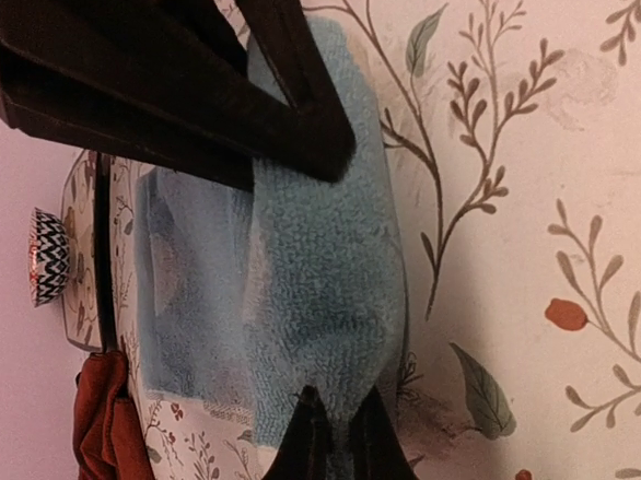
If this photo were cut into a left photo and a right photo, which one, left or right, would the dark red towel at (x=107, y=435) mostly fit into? left
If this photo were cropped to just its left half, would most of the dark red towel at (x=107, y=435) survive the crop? yes
